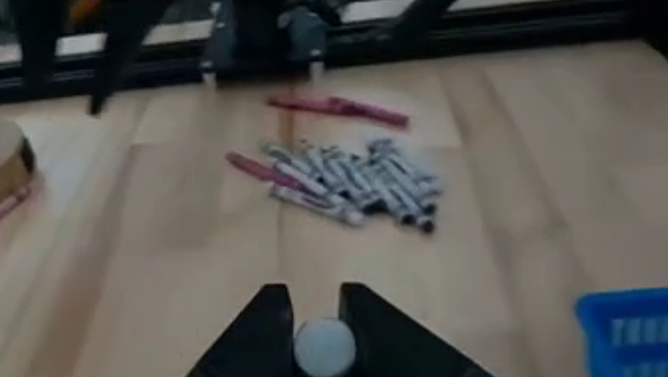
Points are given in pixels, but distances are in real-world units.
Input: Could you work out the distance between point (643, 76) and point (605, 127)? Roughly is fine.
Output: Roughly 0.10m
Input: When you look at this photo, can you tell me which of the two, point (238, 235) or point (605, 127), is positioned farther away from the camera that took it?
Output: Point (605, 127)
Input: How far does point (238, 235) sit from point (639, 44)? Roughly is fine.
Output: Roughly 0.43m
